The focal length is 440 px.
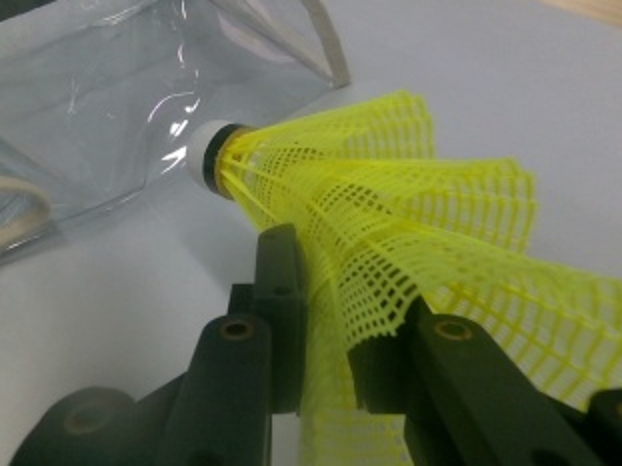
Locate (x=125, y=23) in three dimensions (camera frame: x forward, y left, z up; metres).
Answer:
(0.325, 0.144, 0.163)

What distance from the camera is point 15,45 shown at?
0.321m

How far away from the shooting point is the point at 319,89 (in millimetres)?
258

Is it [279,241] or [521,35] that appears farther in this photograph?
[521,35]

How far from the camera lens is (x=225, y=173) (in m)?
0.157

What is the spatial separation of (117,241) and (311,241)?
13.4cm

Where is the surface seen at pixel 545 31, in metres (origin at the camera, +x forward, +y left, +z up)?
(0.276, -0.143, 0.124)

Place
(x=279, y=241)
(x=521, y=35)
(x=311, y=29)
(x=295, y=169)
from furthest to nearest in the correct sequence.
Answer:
(x=311, y=29) → (x=521, y=35) → (x=295, y=169) → (x=279, y=241)

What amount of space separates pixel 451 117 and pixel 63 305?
21.1 cm

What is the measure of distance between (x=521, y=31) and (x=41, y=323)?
31.2 centimetres

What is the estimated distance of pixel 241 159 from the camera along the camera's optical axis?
14.7 cm

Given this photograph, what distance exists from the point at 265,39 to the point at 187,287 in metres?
0.193

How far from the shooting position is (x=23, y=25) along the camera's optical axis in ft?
1.117

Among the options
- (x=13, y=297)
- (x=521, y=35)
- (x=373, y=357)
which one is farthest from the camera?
(x=521, y=35)

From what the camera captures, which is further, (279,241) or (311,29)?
(311,29)

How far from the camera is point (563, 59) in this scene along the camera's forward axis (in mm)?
259

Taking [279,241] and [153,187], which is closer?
[279,241]

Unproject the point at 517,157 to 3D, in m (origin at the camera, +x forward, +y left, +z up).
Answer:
(0.215, -0.098, 0.036)

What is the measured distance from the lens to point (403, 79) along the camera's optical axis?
0.848 feet

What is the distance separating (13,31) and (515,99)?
1.238 ft

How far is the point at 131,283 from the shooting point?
0.185 meters

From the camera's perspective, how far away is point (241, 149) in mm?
148

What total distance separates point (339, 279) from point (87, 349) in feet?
0.421
